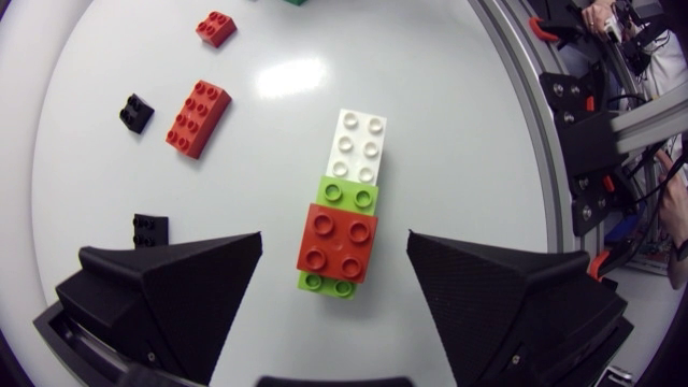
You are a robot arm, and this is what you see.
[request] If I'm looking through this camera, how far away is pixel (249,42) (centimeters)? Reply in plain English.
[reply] The z-distance from the camera to pixel (249,42) is 20.8 centimeters.
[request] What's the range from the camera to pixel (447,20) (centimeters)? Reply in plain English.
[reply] Measured from the camera, pixel (447,20) is 20.8 centimeters away.
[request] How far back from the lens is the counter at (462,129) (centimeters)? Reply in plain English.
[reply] Looking through the camera, the counter at (462,129) is about 19.0 centimeters away.
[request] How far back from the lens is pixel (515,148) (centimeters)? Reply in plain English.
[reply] From the viewpoint of this photo, pixel (515,148) is 18.6 centimeters away.
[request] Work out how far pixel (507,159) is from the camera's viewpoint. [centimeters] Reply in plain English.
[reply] Seen from the camera, pixel (507,159) lies at a depth of 18.5 centimeters.
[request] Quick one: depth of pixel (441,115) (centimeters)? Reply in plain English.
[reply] From the viewpoint of this photo, pixel (441,115) is 19.2 centimeters away.
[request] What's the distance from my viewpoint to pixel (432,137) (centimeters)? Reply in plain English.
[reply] The estimated depth of pixel (432,137) from the camera is 18.9 centimeters.
